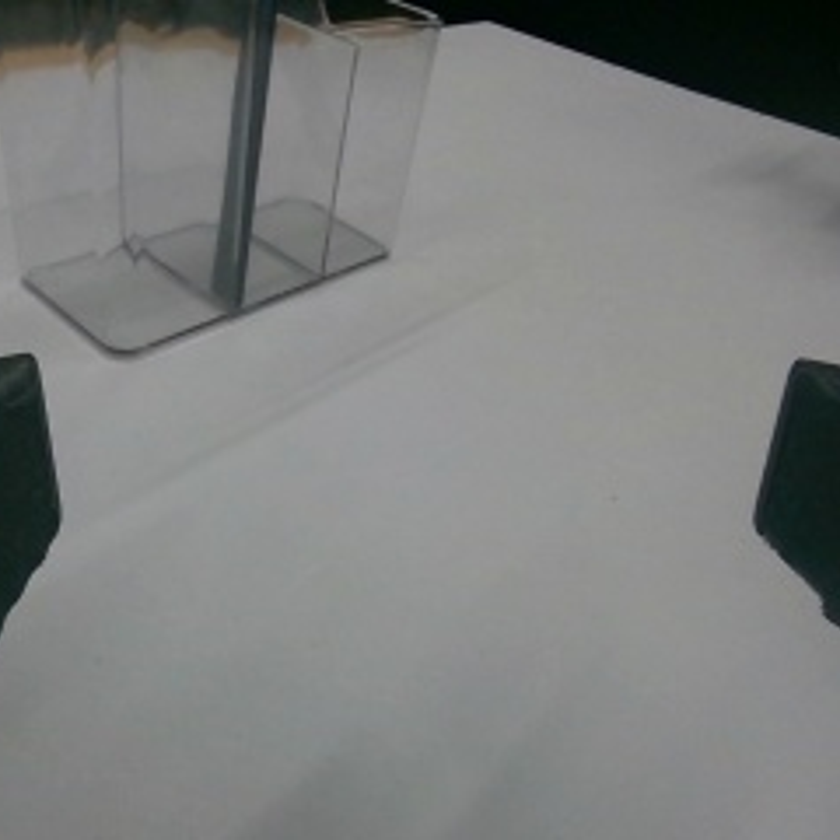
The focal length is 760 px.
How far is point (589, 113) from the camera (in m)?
0.504
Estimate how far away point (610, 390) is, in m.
0.250
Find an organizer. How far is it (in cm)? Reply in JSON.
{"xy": [211, 117], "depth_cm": 19.7}
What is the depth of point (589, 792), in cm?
14.1
